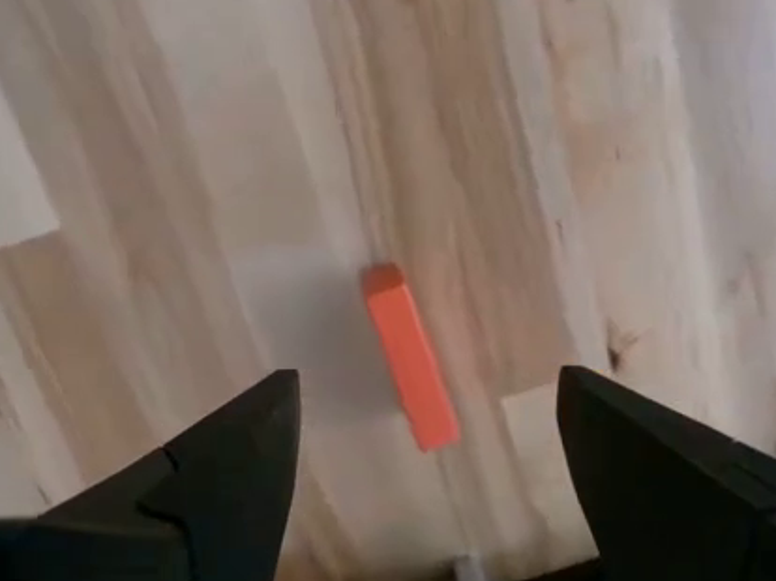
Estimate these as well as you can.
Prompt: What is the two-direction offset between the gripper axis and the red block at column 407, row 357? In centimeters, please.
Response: Go 0.1 centimeters to the left and 3.7 centimeters down.

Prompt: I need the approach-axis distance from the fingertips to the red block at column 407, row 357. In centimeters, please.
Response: 8.7 centimeters in the pointing direction.

